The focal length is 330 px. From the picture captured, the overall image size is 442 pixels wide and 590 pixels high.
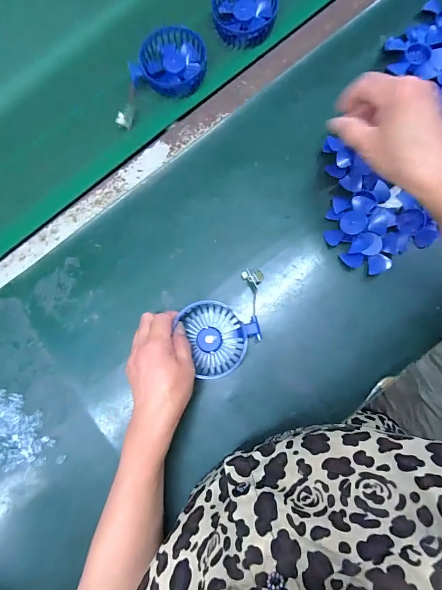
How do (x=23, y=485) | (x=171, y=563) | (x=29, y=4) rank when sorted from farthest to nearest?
1. (x=29, y=4)
2. (x=23, y=485)
3. (x=171, y=563)

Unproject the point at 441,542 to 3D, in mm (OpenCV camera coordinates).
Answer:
(124, 140, 188)

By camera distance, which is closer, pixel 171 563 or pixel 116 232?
pixel 171 563

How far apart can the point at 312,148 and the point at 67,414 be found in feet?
1.518

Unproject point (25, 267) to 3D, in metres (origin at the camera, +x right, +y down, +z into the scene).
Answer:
(-0.263, -0.037, 0.448)

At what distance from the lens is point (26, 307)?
0.438m

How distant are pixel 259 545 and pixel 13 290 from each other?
0.410 m

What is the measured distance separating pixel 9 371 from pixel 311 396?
384 mm

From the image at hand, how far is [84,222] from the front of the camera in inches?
17.74

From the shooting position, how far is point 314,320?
0.421 meters

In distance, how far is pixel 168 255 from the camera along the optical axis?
0.440 metres

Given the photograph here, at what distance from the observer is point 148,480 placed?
332mm

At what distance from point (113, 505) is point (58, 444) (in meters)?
0.123

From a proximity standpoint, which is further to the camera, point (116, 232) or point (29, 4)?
point (29, 4)

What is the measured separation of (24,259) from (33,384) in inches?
6.54

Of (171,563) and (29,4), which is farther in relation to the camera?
(29,4)

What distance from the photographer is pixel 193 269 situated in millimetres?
437

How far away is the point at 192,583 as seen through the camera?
0.798 feet

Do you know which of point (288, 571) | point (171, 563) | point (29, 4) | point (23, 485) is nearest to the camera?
point (288, 571)

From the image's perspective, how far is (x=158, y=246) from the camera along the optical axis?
1.449 feet

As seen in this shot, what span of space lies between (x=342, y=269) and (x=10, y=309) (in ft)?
1.422

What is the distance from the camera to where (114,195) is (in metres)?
0.454

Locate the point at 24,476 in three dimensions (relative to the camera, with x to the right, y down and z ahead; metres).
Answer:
(-0.241, 0.223, 0.408)
